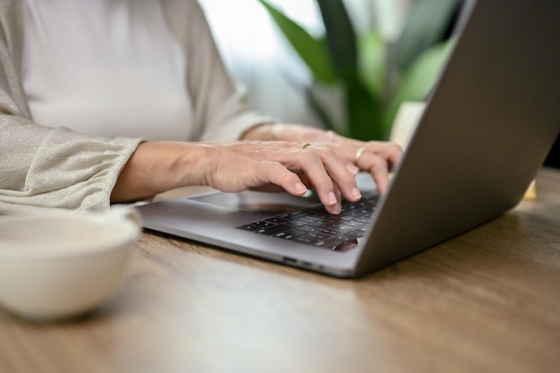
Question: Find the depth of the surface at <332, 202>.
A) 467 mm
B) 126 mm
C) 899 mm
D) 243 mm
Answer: C

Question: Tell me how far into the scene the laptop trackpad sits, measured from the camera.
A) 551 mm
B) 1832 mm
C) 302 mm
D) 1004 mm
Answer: D

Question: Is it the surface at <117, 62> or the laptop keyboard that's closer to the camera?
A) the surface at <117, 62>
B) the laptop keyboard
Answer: B

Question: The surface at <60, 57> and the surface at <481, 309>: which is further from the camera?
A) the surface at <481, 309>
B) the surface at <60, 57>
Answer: B

